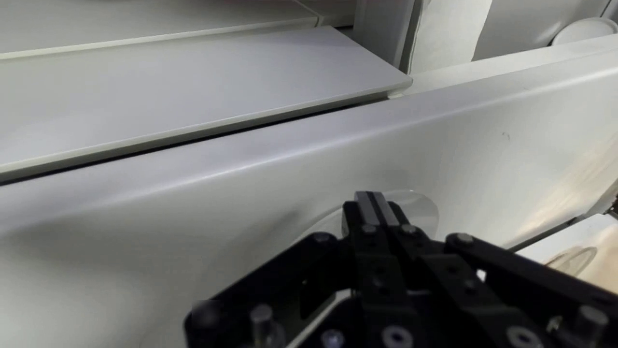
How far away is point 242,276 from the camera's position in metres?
0.26

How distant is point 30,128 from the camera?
22.2 centimetres

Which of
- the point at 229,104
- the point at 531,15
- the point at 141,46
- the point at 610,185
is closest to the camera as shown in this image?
the point at 229,104

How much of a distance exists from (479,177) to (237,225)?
24.8 centimetres

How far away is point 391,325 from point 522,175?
380 millimetres

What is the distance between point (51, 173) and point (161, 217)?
76 millimetres

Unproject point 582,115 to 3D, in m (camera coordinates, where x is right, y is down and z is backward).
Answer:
(0.294, -0.061, -0.349)

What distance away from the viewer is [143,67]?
30.8cm

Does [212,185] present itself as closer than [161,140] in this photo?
Yes

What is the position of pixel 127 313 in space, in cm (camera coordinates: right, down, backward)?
(-12.2, 9.6, -22.8)

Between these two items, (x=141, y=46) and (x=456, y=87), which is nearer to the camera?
(x=456, y=87)

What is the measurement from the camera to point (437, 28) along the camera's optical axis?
1.275ft

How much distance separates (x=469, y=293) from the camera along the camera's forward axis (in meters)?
0.09

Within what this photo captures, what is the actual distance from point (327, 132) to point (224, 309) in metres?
0.15

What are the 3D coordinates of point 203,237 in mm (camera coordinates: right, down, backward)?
(-65, 41, -213)

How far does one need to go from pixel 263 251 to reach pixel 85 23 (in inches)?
14.13

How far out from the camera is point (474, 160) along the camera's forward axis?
306 millimetres

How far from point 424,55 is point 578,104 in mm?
165

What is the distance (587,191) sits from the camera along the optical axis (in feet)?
1.74

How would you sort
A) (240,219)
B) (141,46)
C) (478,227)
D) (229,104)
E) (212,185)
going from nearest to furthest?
(212,185) < (240,219) < (229,104) < (141,46) < (478,227)

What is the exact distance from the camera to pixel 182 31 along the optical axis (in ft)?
1.25

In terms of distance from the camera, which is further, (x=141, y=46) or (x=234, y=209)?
(x=141, y=46)

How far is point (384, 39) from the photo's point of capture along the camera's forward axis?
14.97 inches
